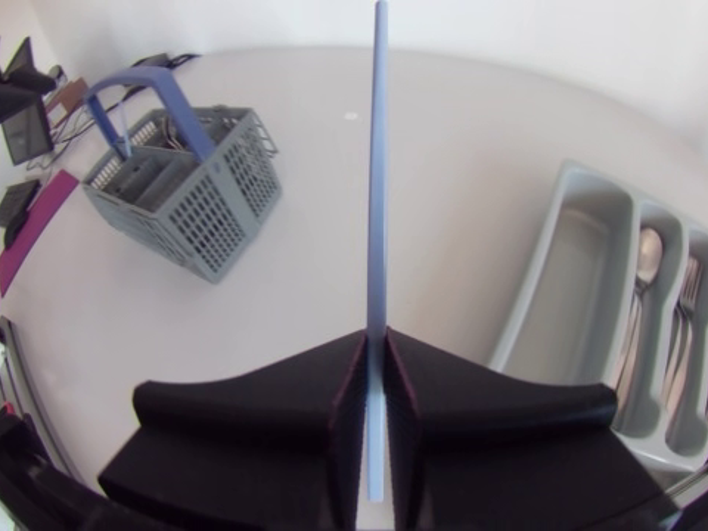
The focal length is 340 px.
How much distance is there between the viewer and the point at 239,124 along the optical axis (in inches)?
11.01

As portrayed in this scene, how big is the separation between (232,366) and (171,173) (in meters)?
0.20

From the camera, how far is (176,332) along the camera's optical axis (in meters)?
0.32

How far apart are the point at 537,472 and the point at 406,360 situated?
38 mm

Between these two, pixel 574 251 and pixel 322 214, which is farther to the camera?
pixel 322 214

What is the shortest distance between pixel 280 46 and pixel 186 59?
16.17 inches

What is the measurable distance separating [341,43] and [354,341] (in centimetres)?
77.0

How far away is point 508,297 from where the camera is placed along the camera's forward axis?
0.903 feet

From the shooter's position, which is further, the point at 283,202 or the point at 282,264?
the point at 283,202

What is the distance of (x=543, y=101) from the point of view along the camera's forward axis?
0.43 meters

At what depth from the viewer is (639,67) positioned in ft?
1.13

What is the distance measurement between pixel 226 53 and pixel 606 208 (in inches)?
39.82

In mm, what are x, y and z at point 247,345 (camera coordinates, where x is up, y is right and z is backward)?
(-75, -100, -295)

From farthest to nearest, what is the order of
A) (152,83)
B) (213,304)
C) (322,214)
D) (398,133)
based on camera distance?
(398,133) > (322,214) > (213,304) > (152,83)

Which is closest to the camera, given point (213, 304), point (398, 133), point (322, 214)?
point (213, 304)

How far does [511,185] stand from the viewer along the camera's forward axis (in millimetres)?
344

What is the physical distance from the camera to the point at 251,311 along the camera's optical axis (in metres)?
0.31

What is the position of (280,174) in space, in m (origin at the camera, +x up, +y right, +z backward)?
(0.116, -0.096, -0.416)

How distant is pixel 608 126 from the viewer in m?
0.38

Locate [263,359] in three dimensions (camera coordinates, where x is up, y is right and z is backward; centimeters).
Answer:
(-8.4, -8.2, -28.6)

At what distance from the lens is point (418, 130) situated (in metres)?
0.42

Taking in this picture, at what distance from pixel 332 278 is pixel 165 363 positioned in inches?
7.79

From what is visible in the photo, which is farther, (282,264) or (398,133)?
(398,133)
